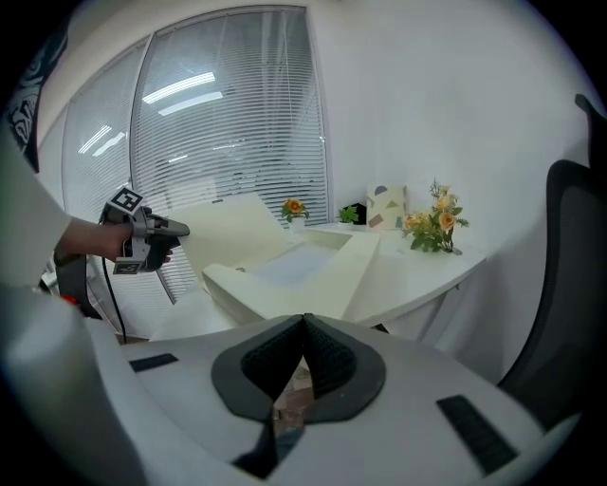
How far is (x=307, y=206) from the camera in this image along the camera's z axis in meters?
0.761

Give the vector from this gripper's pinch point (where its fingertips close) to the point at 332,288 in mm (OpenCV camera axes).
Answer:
(37, -2, 47)

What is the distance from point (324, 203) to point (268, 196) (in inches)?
12.00

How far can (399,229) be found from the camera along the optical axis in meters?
0.551

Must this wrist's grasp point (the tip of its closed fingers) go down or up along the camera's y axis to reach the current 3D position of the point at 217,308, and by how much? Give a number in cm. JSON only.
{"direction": "down", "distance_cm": 5.9}

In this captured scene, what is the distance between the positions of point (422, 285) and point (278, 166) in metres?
0.738

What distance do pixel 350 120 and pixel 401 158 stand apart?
1.109 ft

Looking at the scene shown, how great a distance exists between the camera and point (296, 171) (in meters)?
0.696

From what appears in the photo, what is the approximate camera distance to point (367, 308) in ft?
0.640

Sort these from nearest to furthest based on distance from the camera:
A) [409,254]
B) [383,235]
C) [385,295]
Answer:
[385,295]
[409,254]
[383,235]

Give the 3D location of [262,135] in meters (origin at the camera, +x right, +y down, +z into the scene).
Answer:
(-0.213, -0.535, 0.603)

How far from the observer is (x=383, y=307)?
0.630 ft

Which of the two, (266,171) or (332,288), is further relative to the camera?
(266,171)

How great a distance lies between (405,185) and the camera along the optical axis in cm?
51.0

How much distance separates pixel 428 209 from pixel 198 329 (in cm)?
76.4

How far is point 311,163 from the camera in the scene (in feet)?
2.303

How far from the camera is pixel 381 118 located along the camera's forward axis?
20.90 inches

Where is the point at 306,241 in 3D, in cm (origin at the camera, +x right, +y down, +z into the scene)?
(0.6, -0.3, 44.7)

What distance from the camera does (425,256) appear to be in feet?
1.028

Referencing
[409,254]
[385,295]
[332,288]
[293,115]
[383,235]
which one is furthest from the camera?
[293,115]

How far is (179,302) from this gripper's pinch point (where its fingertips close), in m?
0.273

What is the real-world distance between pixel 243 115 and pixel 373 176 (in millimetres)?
755

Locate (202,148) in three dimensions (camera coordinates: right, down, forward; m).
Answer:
(-0.509, -0.466, 0.546)

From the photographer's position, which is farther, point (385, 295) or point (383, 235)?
point (383, 235)

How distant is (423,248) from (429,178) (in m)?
0.318

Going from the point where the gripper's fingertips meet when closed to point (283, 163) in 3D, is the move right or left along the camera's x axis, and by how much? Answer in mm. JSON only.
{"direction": "left", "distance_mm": 104}

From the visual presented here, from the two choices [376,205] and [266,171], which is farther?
[266,171]
